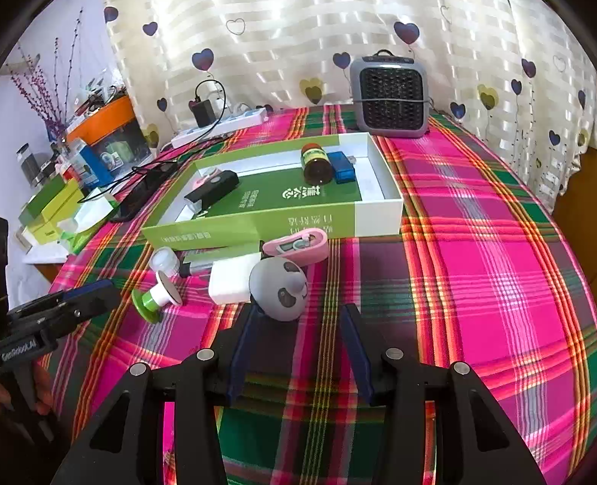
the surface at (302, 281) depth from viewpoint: 0.143 m
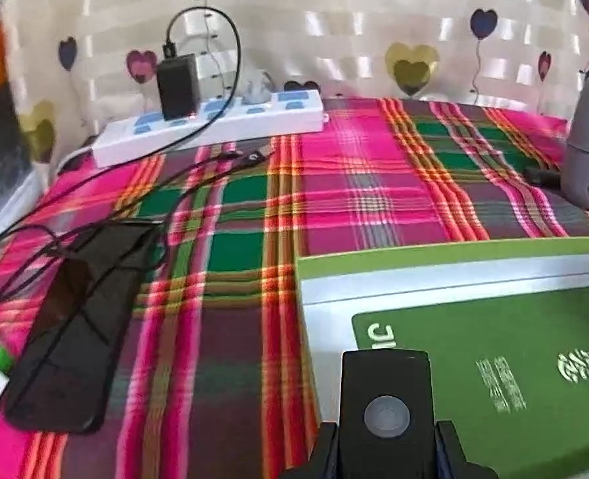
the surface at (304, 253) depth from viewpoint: 0.261 m
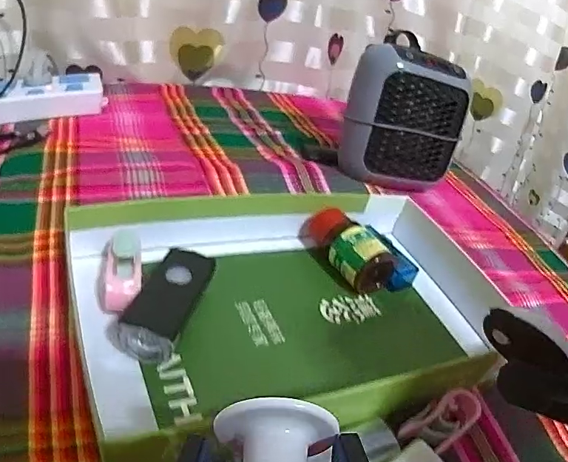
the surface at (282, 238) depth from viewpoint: 0.300 m
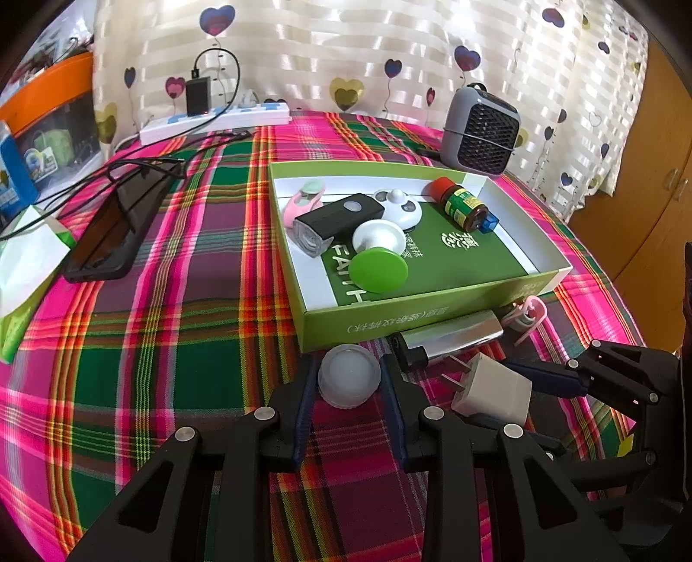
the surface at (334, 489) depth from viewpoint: 0.093 m
